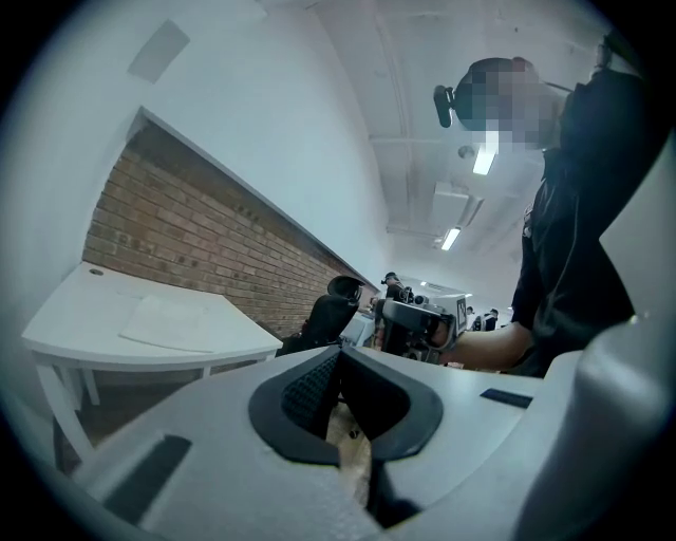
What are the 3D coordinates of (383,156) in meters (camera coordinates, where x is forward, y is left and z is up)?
(2.090, -0.696, 1.681)

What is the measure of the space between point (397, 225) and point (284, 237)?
10.593 ft

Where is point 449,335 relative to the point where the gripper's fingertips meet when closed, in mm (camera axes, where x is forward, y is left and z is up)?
(98, -165, -53)

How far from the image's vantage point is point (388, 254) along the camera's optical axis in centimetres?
421.3

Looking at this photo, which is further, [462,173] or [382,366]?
[462,173]

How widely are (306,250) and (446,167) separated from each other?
239.6 cm

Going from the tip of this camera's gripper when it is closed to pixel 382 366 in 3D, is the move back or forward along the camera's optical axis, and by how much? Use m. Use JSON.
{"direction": "back", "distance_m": 0.031}

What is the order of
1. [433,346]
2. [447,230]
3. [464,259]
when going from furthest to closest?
[464,259], [447,230], [433,346]

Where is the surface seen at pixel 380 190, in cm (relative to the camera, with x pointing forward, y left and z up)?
(266.0, -76.8, 138.4)

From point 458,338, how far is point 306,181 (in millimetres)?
1290

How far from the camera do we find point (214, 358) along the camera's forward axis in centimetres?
35.9

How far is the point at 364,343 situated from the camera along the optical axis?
6.683 feet

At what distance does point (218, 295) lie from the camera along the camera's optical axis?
33.79 inches

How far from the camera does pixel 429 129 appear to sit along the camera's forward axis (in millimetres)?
1462

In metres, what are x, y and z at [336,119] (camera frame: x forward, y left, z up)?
(1.195, 0.016, 1.405)

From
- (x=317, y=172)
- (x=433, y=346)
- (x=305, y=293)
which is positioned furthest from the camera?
(x=305, y=293)

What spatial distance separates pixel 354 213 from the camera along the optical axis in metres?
1.970

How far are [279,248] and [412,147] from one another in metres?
2.295

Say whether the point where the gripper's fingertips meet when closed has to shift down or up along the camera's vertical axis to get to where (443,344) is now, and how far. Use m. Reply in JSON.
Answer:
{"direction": "down", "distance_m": 0.069}

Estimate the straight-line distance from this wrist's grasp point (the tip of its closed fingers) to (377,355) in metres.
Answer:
0.024

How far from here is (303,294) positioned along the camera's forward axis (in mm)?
1681

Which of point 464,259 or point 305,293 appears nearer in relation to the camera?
point 305,293

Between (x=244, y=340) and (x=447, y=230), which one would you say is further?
(x=447, y=230)

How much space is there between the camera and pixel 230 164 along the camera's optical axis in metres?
0.637

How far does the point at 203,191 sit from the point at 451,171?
9.751ft

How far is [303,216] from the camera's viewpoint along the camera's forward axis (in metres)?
1.217

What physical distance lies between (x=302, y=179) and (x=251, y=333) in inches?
42.19
